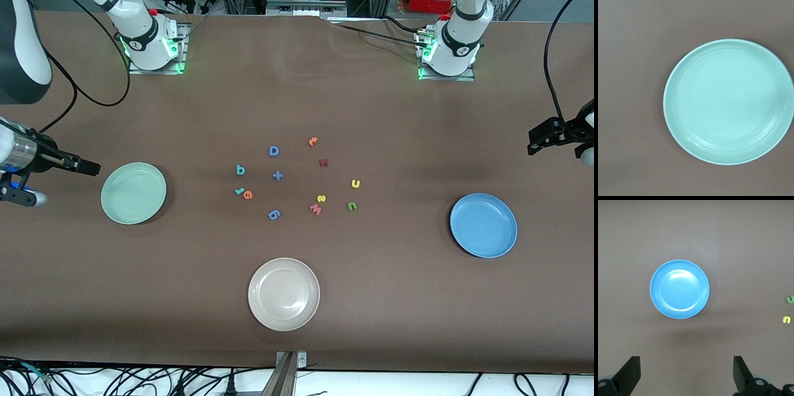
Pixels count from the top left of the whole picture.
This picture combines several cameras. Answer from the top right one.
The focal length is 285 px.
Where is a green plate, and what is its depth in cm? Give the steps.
Position in the image: (729, 100)
Opposite edges: (729, 39), (729, 164)
Size in the image = 164 - 39 = 125 px
True size ~ 19.9 cm
Distance = focal length * true size / size in the image = 285 * 19.9 / 125 = 45.4 cm
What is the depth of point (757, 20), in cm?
40.6
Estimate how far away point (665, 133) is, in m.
0.465
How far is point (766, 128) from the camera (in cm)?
46.2
